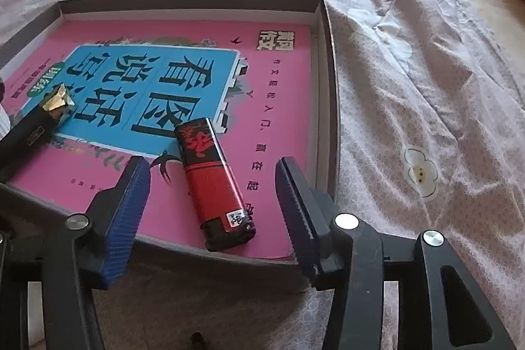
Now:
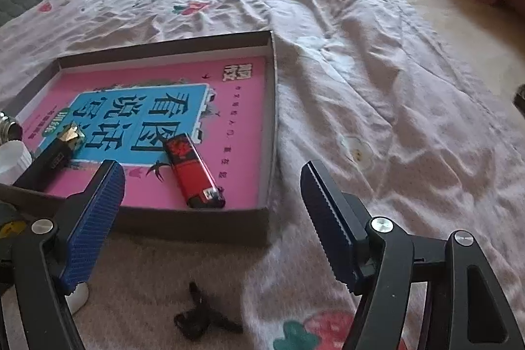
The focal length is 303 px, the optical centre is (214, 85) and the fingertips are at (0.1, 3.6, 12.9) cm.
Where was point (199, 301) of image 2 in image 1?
out of view
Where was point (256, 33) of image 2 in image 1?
out of view
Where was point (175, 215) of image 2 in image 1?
[182, 249]
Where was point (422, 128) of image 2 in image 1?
[495, 153]
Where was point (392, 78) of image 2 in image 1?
[461, 81]
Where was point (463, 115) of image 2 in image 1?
out of view
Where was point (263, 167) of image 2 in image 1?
[308, 178]
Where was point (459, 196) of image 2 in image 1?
[522, 245]
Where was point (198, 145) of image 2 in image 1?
[221, 136]
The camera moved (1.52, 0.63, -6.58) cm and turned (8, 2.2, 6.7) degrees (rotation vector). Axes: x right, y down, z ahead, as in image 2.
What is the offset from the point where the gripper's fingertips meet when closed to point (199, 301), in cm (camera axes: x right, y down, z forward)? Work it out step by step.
Same point in image 1: out of view, so can't triangulate
Depth by eye ≈ 13.8 cm
Right of the camera ≈ -0.9 cm
Down from the camera ≈ 12.1 cm
From the fingertips = (right, down, depth) - fingertips = (-0.9, 12.1, 13.8) - (0.1, 3.6, 12.9) = (-1.0, 8.5, 0.9) cm
Between the fingers? no
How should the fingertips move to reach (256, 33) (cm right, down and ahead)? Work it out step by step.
Same point in image 1: out of view, so can't triangulate
Depth by eye ≈ 33.0 cm
Right of the camera = (x - centre x) · depth / focal length = (256 - 214) · 33.0 / 303 = 4.6 cm
Down from the camera = (y - centre y) · depth / focal length = (33 - 85) · 33.0 / 303 = -5.7 cm
From the fingertips = (right, down, depth) - fingertips = (4.6, -5.7, 33.0) - (0.1, 3.6, 12.9) = (4.5, -9.3, 20.1) cm
Between the fingers? no
